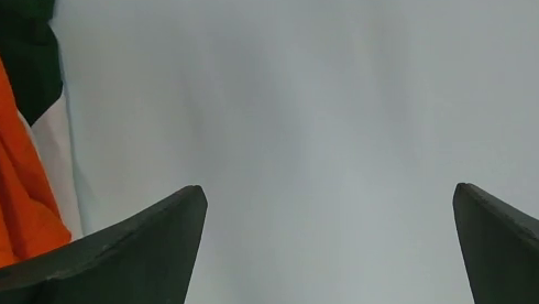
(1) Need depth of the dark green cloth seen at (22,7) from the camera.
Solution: 269mm
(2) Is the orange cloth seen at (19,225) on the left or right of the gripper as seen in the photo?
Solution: Left
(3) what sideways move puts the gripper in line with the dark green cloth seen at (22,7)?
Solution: Left: 194mm
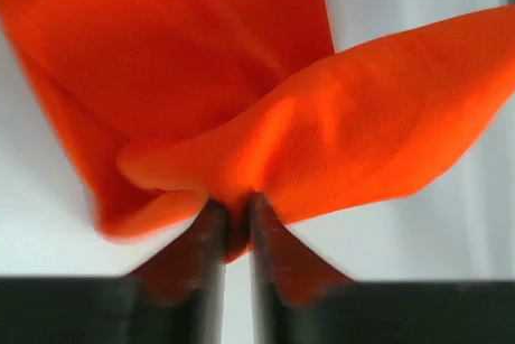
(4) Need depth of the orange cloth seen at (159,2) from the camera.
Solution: 250mm
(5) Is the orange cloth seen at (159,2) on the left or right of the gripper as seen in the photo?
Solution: Left
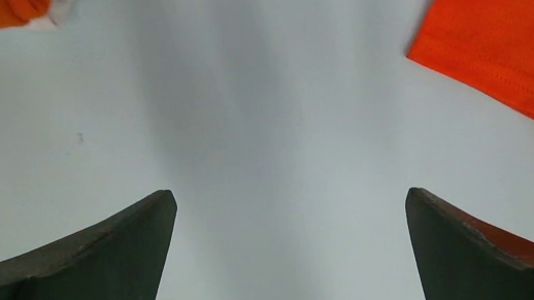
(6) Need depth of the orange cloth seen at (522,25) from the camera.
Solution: 211mm
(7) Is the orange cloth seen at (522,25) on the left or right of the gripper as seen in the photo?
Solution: Right
